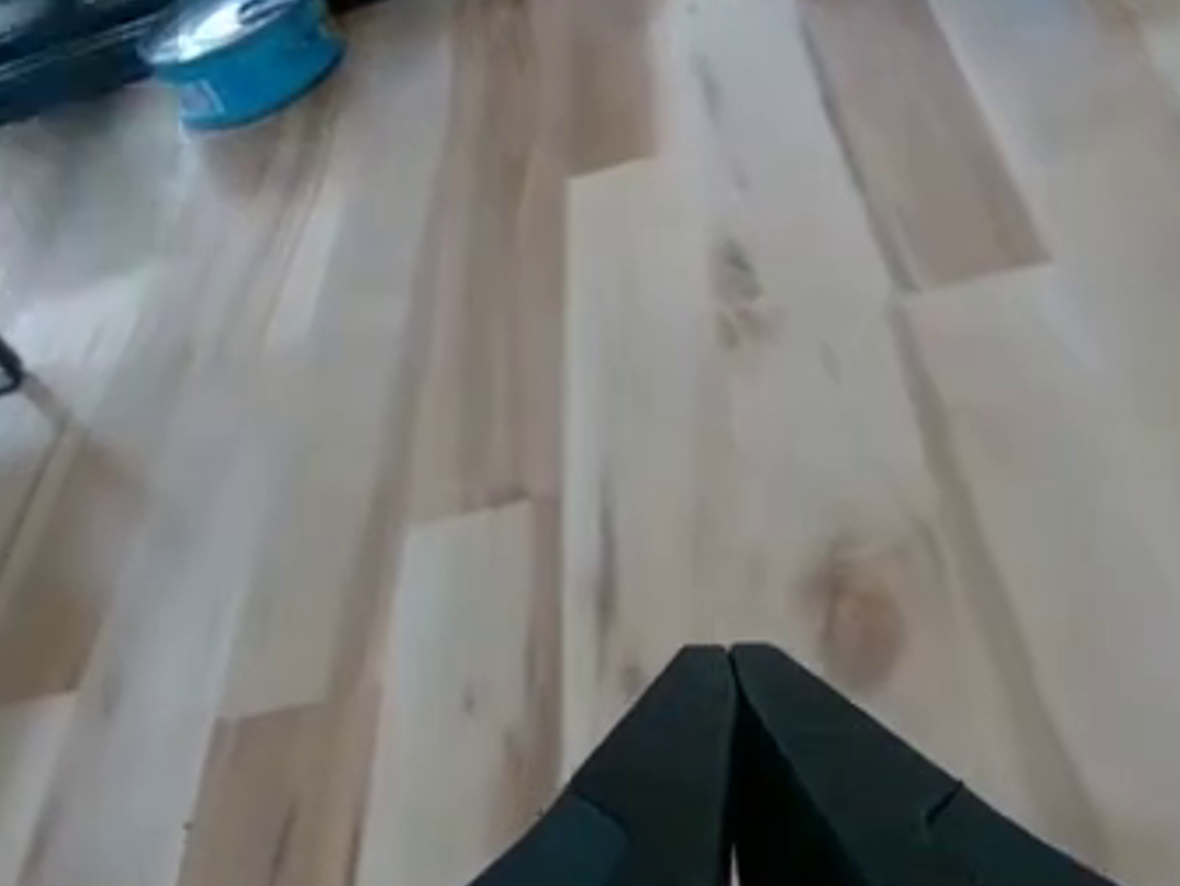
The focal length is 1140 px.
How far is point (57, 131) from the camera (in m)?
0.55
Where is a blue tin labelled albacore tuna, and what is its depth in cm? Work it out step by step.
Position in the image: (243, 50)
Opposite edges: (173, 83), (323, 7)
Span in the image = √((323 - 173)² + (83 - 7)²) = 168 px
True span ≈ 7.2 cm
Depth = focal length · true span / span in the image = 1140 · 7.2 / 168 = 48.9 cm
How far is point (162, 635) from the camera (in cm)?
29.4
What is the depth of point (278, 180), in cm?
44.6
